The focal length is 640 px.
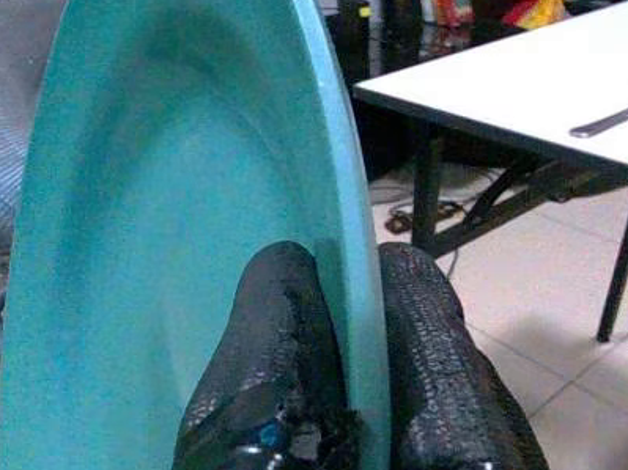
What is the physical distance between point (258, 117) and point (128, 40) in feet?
0.197

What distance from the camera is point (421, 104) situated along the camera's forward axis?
0.644 metres

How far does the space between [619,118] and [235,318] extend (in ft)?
1.876

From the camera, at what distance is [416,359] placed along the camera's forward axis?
2.63 inches

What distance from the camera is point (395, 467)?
0.061m

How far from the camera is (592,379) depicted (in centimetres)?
119.0

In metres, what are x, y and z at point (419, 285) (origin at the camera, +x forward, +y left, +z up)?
(0.076, -0.012, -0.006)

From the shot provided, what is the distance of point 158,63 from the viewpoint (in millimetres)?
156

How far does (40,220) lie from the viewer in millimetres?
196

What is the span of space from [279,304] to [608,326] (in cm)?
132.8

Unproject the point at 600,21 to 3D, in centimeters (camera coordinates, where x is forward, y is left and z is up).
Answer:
(87.2, -38.5, 28.9)

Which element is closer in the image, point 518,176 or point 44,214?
point 44,214

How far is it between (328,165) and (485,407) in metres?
0.030

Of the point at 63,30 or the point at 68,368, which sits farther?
the point at 68,368

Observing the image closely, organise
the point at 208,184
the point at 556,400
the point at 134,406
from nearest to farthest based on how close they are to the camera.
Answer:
the point at 208,184
the point at 134,406
the point at 556,400

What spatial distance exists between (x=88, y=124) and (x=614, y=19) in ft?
2.880

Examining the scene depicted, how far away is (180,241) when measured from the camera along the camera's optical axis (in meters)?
0.157

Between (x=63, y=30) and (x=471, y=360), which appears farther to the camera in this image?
(x=63, y=30)

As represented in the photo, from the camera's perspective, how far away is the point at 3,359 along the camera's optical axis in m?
0.205

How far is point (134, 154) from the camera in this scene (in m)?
0.175

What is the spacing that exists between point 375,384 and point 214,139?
90 millimetres

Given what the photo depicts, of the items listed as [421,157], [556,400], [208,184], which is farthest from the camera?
[556,400]

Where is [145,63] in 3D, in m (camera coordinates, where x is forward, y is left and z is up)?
(0.160, 0.043, 0.044)
